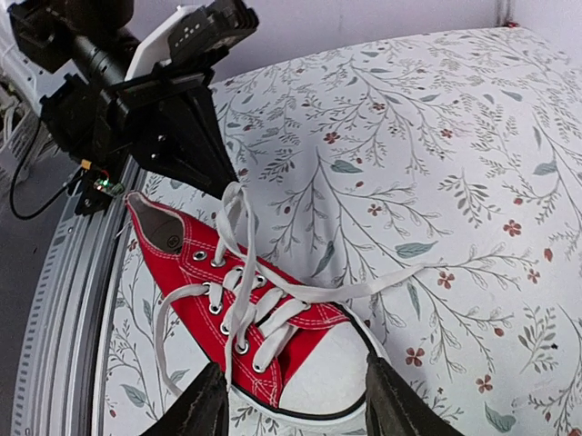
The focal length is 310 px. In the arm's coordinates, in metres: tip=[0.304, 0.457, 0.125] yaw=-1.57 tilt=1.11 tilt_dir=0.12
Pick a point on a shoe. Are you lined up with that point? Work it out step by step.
Shoe: at (289, 349)
Going straight down, the gripper lands at: (328, 391)
Gap right in the image: about -0.022 m
Gap up in the image: about 0.028 m
Image right, in the arm's axes = (cos(yaw), sin(yaw)) = (cos(-1.57), sin(-1.57)) = (0.001, -1.000)
Image up, in the arm's axes = (-sin(yaw), cos(yaw)) = (1.000, 0.001)
Move = gap right * image right + gap up * image up = -0.022 * (0.001, -1.000) + 0.028 * (1.000, 0.001) = (0.028, 0.022) m
Goal = tip + move = (0.304, 0.457) + (0.028, 0.022) = (0.332, 0.479) m
Length of the move = sqrt(0.028^2 + 0.022^2) = 0.036 m
Lined up (within 0.02 m)? 0.036 >= 0.02, so no
